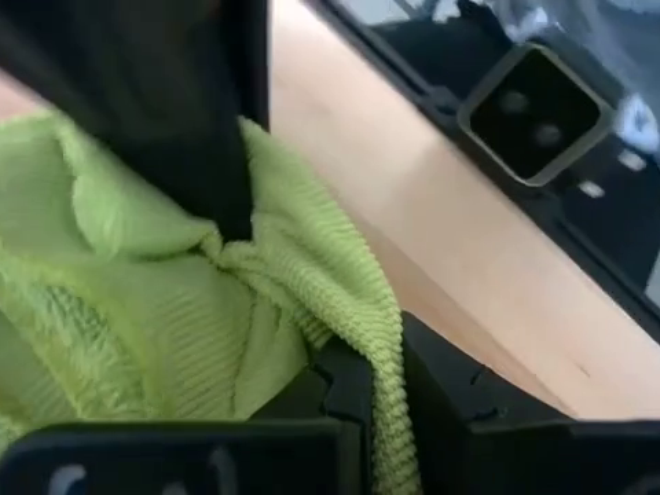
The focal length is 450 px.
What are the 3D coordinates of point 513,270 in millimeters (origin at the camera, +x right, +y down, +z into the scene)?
(73, 9, 174)

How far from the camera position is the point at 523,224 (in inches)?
7.44

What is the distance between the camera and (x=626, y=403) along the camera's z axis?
16.6cm

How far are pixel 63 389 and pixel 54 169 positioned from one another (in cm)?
5.6

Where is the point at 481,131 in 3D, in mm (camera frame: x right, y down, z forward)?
(62, -48, 181)

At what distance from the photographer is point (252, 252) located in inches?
4.52

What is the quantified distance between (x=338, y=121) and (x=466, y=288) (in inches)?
3.08

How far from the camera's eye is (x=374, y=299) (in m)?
0.096

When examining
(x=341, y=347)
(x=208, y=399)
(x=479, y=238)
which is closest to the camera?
(x=341, y=347)

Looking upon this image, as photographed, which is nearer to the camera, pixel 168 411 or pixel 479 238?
pixel 168 411

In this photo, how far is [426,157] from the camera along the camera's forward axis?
0.182m

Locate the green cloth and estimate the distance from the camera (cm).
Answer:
[371,323], 8.9 cm

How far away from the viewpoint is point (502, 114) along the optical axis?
174 mm

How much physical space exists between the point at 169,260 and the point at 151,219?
0.037 ft

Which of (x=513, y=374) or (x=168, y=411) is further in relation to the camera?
(x=513, y=374)

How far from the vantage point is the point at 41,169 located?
114 mm

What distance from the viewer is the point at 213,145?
10.7cm

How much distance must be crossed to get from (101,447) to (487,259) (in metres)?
0.157
